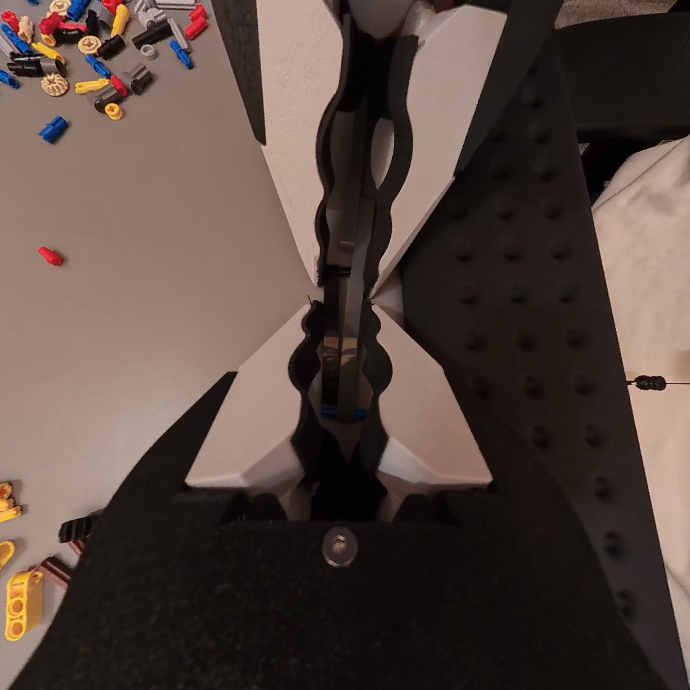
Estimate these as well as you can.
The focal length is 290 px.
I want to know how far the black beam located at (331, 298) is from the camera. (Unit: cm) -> 15.2 cm
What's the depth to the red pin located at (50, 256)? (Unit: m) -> 0.147 m
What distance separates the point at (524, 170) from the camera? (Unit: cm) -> 14.7 cm
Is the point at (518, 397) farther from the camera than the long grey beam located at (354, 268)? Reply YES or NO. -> NO
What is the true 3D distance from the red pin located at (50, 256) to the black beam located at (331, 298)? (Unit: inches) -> 5.7 in
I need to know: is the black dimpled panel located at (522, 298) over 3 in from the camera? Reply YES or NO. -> YES
